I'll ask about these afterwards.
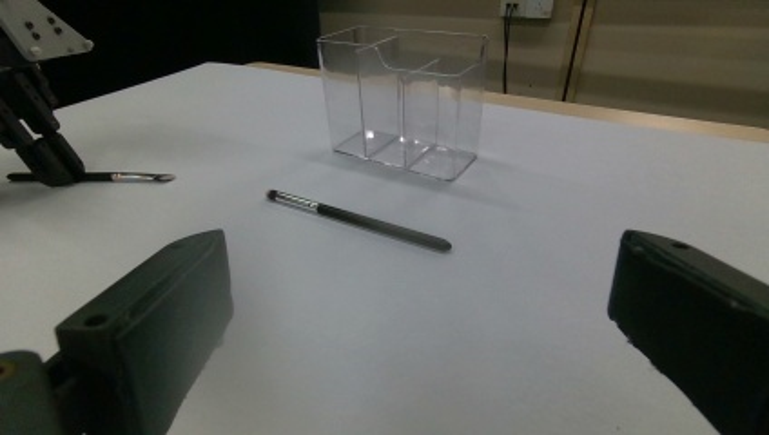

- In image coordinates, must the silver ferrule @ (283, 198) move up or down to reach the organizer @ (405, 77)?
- up
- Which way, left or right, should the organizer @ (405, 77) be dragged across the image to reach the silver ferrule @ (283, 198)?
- left
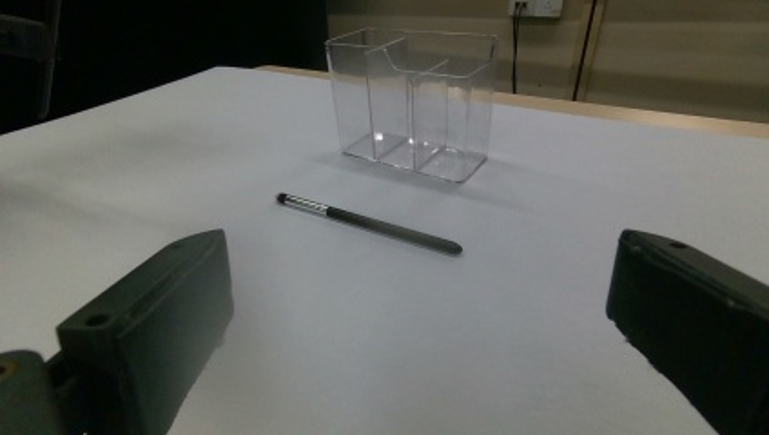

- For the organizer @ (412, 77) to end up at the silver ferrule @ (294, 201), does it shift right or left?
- left
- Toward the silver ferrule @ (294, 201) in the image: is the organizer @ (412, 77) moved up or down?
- down
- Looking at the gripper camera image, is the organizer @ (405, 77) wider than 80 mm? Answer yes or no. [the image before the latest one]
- yes
